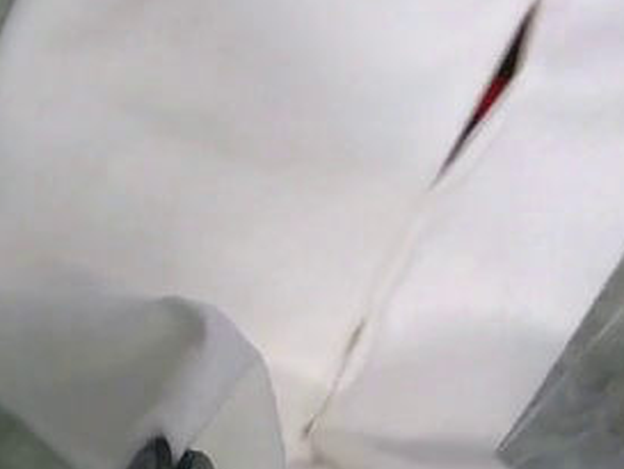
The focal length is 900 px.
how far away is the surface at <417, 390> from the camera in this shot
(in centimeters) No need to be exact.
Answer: 32 centimeters
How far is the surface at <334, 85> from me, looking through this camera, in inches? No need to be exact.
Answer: 11 inches
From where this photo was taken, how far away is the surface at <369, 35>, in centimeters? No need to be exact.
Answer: 27 centimeters
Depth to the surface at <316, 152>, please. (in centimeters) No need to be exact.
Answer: 27 centimeters
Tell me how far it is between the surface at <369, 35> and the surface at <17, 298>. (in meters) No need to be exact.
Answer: 0.13 meters
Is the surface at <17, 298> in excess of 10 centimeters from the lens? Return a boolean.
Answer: true
